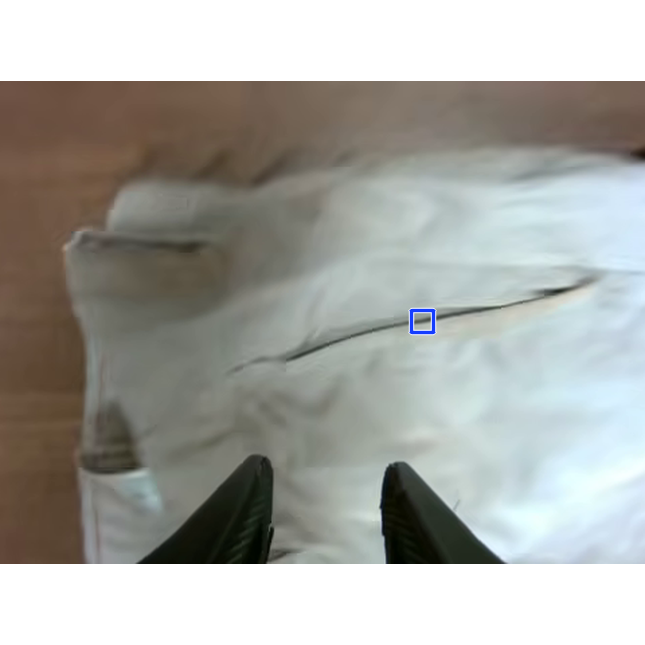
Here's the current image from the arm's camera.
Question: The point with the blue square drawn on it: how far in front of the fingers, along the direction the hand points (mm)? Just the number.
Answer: 134

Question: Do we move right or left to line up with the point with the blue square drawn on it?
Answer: right

